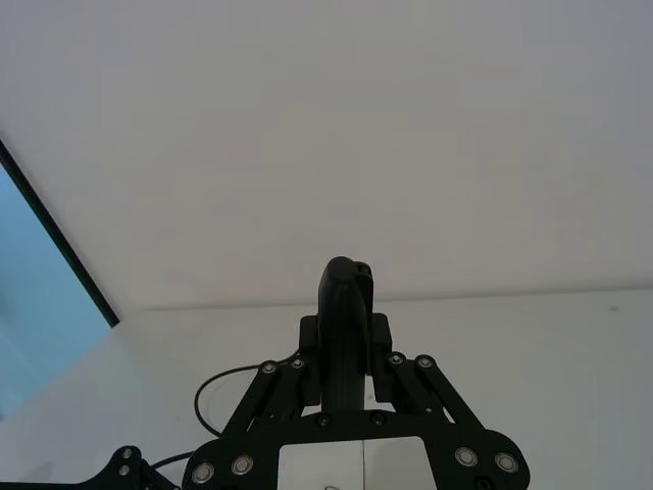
**What is the distance between the camera and point (265, 264)? [cm] Leave out the unit.**
65.8

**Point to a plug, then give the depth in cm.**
not in view

**Find the real distance, not the image one, between point (249, 469) and point (539, 347). [cm] Leave out the unit.**
43.8

